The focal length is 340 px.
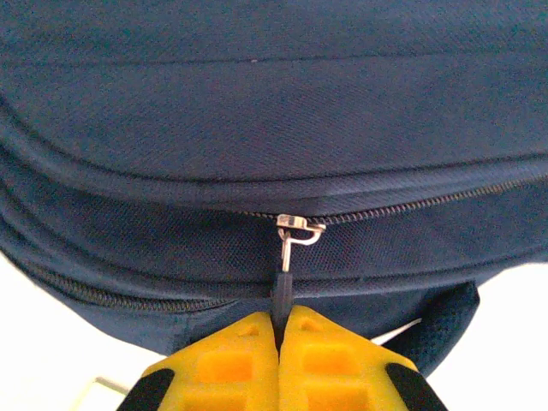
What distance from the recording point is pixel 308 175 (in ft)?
0.314

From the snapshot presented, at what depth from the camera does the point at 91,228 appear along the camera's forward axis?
10.0 centimetres

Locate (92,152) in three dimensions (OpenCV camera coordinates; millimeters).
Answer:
(-51, -15, 94)

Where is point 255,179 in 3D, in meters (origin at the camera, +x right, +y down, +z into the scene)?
(-0.005, -0.007, 0.095)

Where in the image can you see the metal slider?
(300, 229)

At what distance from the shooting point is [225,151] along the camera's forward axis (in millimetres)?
95

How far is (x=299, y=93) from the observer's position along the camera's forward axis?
98 millimetres

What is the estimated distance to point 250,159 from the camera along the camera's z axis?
9.5 centimetres

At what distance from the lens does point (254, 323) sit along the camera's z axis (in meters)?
0.083

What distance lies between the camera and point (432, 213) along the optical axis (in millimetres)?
112

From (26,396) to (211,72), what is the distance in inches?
7.11

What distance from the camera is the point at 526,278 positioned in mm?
232

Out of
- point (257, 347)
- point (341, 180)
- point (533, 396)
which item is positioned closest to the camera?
point (257, 347)

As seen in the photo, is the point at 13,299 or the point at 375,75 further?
the point at 13,299

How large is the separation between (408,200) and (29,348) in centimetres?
18.7

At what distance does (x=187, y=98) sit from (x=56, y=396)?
16.7 cm

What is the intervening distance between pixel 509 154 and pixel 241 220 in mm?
87

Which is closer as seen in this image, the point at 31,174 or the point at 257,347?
the point at 257,347
